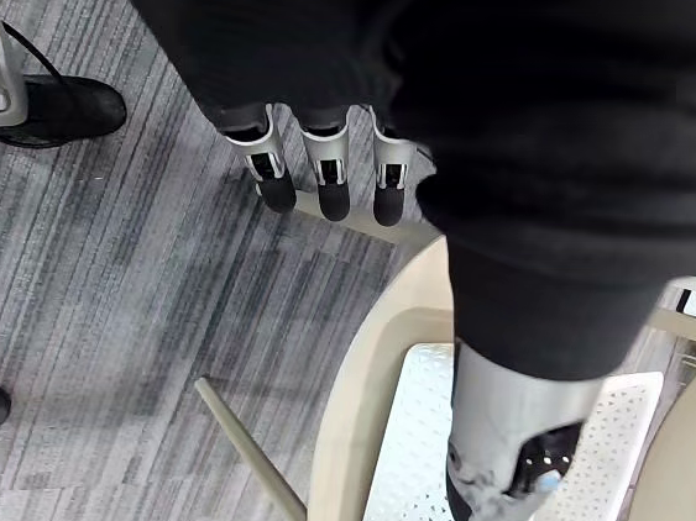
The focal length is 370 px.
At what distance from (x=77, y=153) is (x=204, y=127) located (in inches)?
6.41

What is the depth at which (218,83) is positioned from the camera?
0.076 metres

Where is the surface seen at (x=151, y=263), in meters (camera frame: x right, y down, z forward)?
(-0.294, 0.006, 0.580)

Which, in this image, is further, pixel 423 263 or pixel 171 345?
pixel 171 345

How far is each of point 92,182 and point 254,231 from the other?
22.3cm

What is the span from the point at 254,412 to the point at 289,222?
367mm

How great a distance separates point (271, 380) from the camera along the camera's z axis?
709 millimetres

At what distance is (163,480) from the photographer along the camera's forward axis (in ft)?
2.133

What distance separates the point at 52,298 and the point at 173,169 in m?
0.240

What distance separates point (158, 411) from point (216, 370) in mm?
107

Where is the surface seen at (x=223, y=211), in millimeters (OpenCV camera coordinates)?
(-197, -77, 613)

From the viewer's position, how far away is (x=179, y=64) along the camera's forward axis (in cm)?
7.4

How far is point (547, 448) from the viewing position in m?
0.072

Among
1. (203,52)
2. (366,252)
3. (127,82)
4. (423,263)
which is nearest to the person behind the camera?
(203,52)

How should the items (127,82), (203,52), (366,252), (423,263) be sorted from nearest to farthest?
(203,52) < (423,263) < (127,82) < (366,252)

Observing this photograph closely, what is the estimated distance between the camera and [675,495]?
387mm

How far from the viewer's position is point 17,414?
0.537 m

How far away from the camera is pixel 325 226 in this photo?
0.702 meters

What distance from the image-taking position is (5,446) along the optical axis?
1.753ft

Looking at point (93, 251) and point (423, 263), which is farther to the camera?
point (93, 251)

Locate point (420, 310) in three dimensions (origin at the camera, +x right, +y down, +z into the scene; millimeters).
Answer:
(54, 37, 270)

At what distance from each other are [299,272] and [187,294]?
0.626 ft
